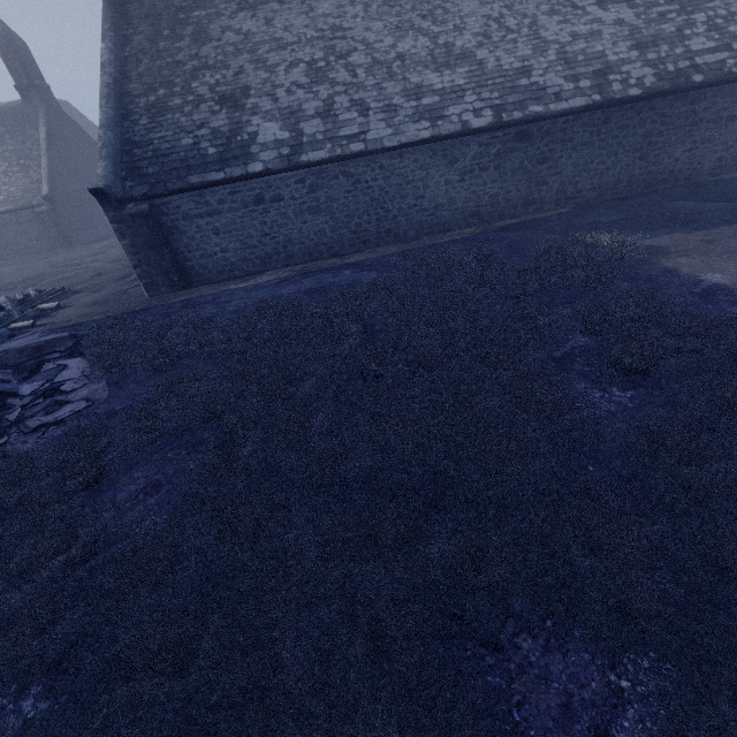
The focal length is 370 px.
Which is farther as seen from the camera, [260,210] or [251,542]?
[260,210]

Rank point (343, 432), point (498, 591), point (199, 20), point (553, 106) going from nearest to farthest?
1. point (498, 591)
2. point (343, 432)
3. point (553, 106)
4. point (199, 20)

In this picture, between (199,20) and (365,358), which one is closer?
(365,358)

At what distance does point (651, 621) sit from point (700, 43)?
17.1m

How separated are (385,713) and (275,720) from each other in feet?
2.28

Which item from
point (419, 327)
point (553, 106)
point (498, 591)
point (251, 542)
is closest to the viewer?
point (498, 591)

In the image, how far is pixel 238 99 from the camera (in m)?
11.4

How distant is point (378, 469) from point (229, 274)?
10.4 meters

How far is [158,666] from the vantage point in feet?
8.80

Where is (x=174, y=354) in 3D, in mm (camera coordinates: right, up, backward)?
(-3978, 295, -7555)

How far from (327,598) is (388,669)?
744 mm

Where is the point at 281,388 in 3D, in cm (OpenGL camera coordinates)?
(-126, -29, -536)

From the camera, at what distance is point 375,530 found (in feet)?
11.1

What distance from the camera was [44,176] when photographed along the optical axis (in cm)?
2408

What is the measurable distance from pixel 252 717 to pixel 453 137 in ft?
42.5

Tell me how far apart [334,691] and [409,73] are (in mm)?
14596

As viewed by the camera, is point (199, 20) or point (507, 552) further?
point (199, 20)

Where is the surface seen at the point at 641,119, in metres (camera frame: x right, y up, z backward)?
(8.59, 7.83, -11.57)

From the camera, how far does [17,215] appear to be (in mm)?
24203

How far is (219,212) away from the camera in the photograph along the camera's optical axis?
37.2 feet

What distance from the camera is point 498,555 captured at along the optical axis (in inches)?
121

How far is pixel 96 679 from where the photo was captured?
2.84m

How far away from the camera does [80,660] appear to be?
10.4 feet
